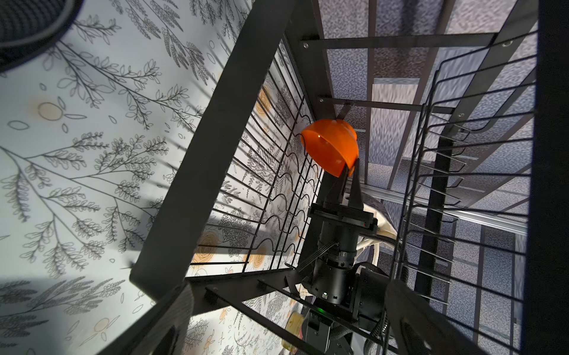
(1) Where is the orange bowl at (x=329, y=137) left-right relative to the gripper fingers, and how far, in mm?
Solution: right: 61 mm
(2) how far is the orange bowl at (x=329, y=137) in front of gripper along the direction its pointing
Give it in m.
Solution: 0.221 m
